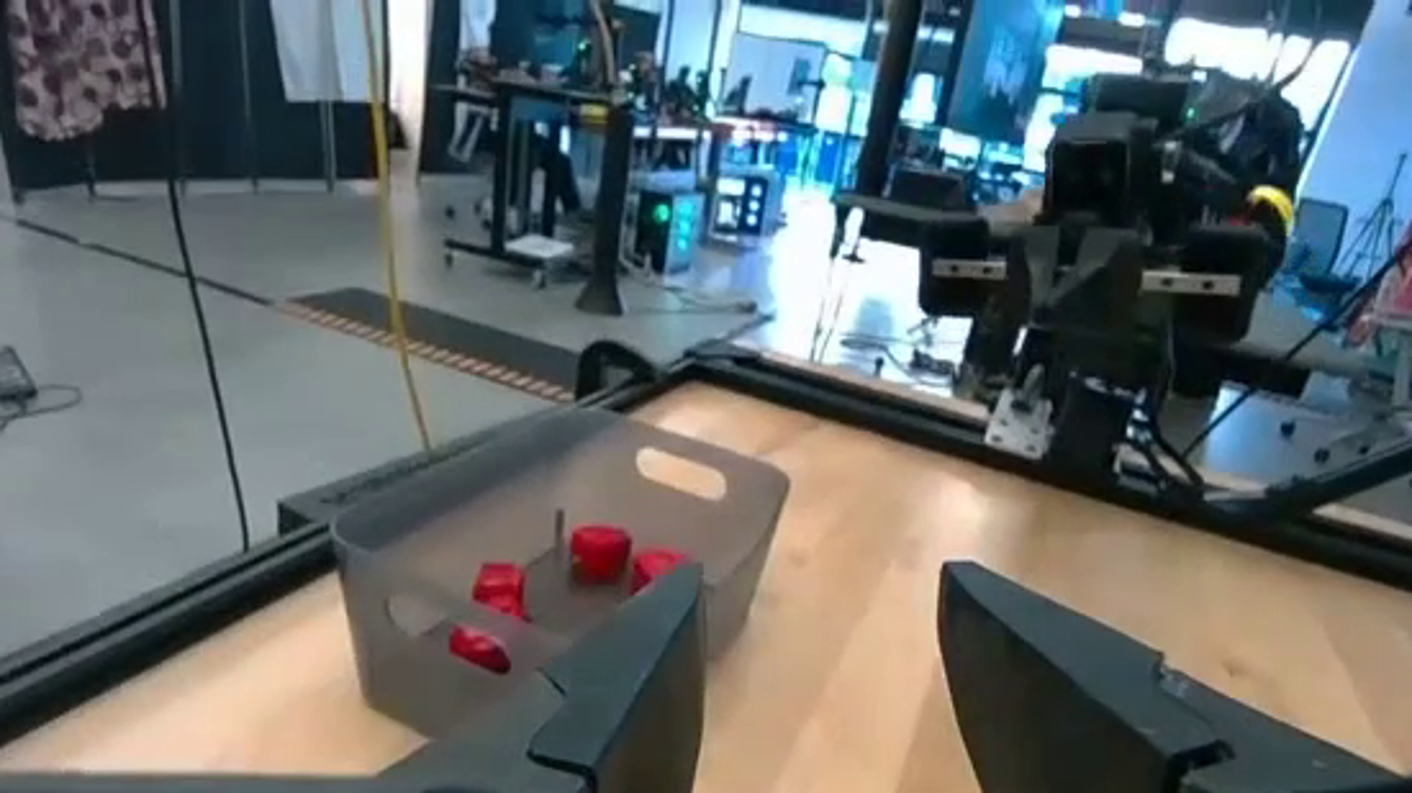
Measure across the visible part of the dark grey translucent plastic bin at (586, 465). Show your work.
Actual span ≈ 21.4 cm
Edge pixels: (349, 616), (786, 490)
Apparent span = √((786 - 349)² + (616 - 490)²) = 455 px
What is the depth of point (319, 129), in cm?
507.6
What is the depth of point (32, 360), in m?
2.612
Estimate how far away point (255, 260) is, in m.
3.965
